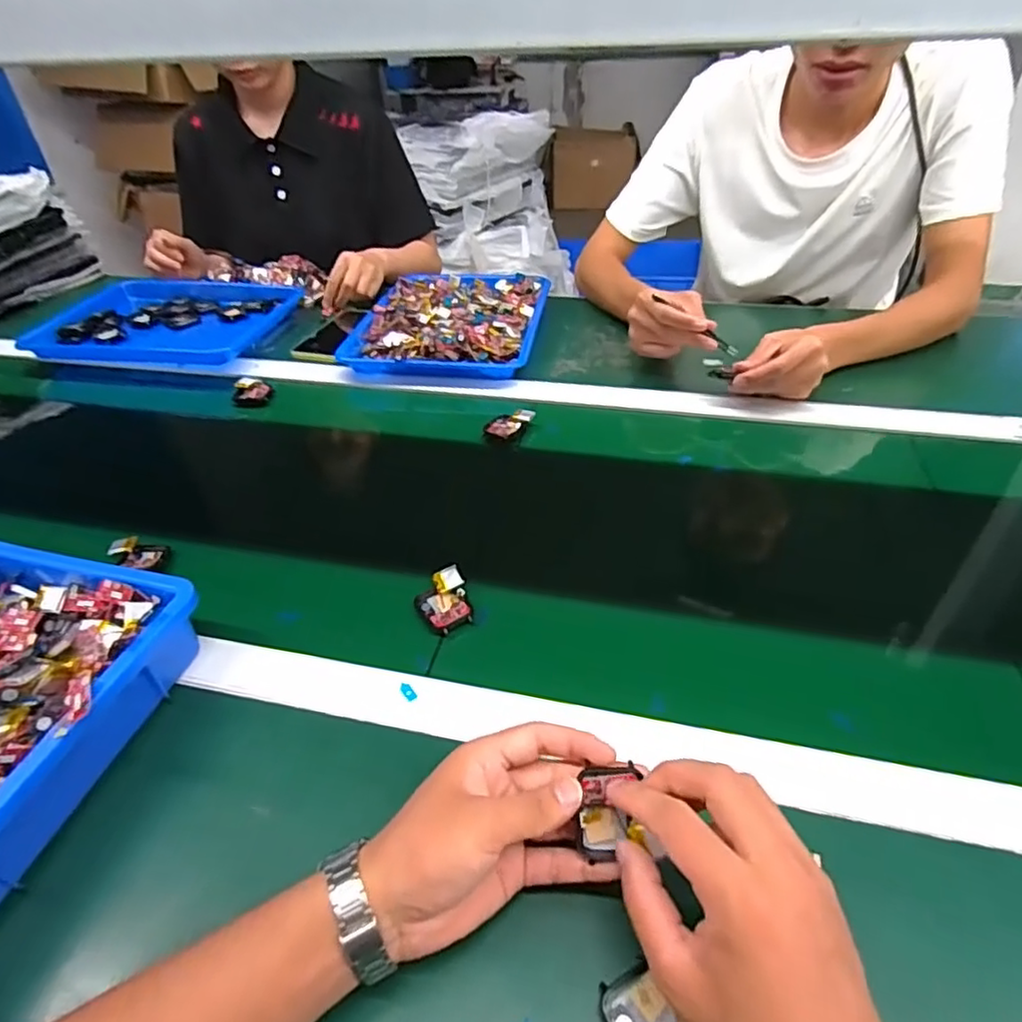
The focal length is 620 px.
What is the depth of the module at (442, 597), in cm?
49.7
